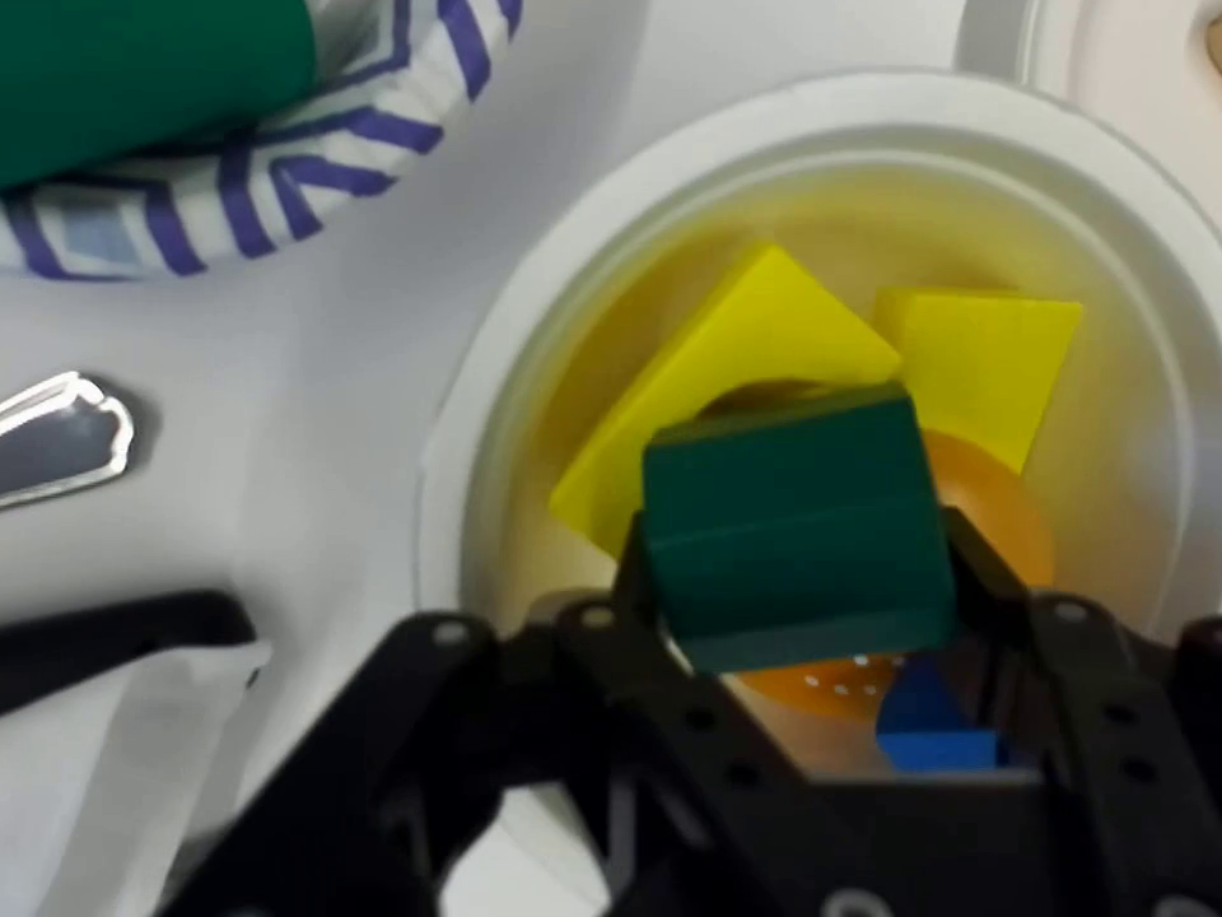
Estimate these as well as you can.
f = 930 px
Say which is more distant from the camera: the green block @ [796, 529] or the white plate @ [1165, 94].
The white plate, I'd say.

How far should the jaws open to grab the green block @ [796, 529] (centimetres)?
Best guess: 4.4 centimetres.

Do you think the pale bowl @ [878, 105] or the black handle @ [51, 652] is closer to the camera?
The pale bowl sits closer.

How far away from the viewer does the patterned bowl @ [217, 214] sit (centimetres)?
Roughly 14.8 centimetres from the viewpoint.

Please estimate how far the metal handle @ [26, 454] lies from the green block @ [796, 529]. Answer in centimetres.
It's about 15.0 centimetres.

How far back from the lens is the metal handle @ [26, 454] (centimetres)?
Depth: 18.4 centimetres.

